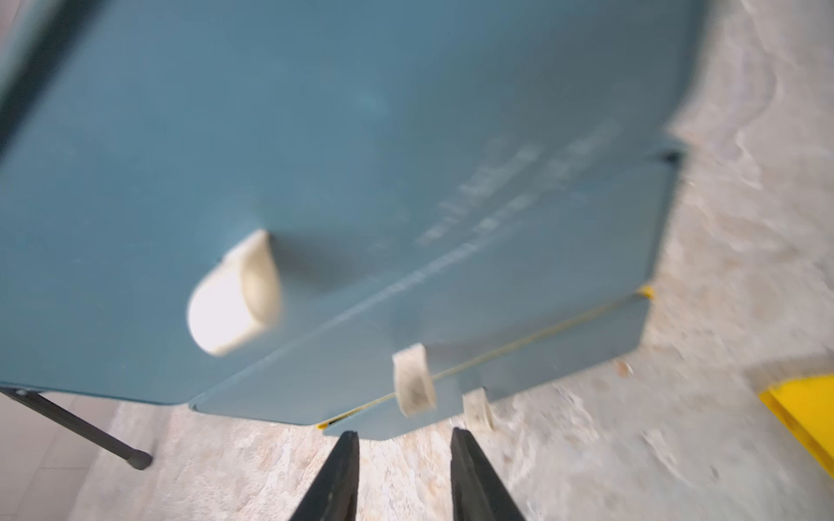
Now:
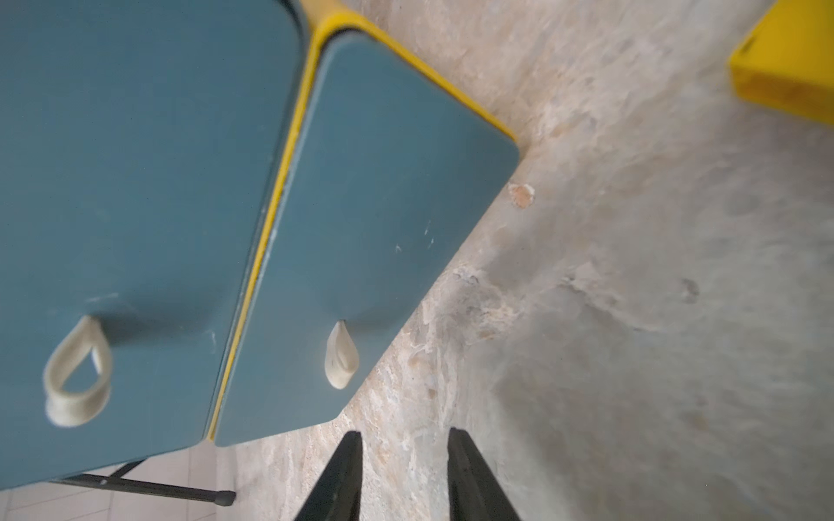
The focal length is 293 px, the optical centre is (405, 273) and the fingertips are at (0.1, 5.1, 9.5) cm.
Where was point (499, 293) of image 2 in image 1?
[589, 418]
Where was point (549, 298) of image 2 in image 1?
[627, 438]
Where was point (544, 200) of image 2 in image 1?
[638, 381]
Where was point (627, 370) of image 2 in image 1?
[669, 501]
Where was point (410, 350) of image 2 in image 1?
[492, 419]
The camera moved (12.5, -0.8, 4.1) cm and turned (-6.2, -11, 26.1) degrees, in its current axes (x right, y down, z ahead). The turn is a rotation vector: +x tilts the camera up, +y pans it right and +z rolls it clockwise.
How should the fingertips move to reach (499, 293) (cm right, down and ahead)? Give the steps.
In image 1: (589, 418)
Lens distortion: small
With the camera's turn undone = (589, 418) rotated by (6.2, 11, -26.1) degrees = (717, 282)
Shift in x = 717 - 499 = 218 px
Pixels from centre = 717 - 405 = 312 px
Depth = (focal length × move right - pixels from centre × move ahead) / shift = (293 × 12.5 - 312 × 4.1) / 218 = (3662.5 - 1279.2) / 218 = 2383.3 / 218 = 10.9 cm
Right of the camera = (x - centre x) × depth / focal length = (499 - 405) × 10.9 / 293 = 3.5 cm
Down from the camera = (y - centre y) × depth / focal length = (293 - 273) × 10.9 / 293 = 0.7 cm
From the fingertips = (right, down, depth) - fingertips = (3.5, 0.7, 10.9) - (0.1, 5.1, 9.5) = (3.4, -4.4, 1.4) cm
Between the fingers? no
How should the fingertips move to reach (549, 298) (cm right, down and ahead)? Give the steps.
In image 1: (627, 438)
Lens distortion: small
With the camera's turn undone = (627, 438) rotated by (6.2, 11, -26.1) degrees = (775, 284)
Shift in x = 775 - 549 = 226 px
Pixels from centre = 775 - 405 = 370 px
Depth = (focal length × move right - pixels from centre × move ahead) / shift = (293 × 12.5 - 370 × 4.1) / 226 = (3662.5 - 1517) / 226 = 2145.5 / 226 = 9.5 cm
Right of the camera = (x - centre x) × depth / focal length = (549 - 405) × 9.5 / 293 = 4.7 cm
Down from the camera = (y - centre y) × depth / focal length = (298 - 273) × 9.5 / 293 = 0.8 cm
From the fingertips = (right, down, depth) - fingertips = (4.7, 0.8, 9.5) - (0.1, 5.1, 9.5) = (4.6, -4.3, 0.0) cm
Between the fingers? no
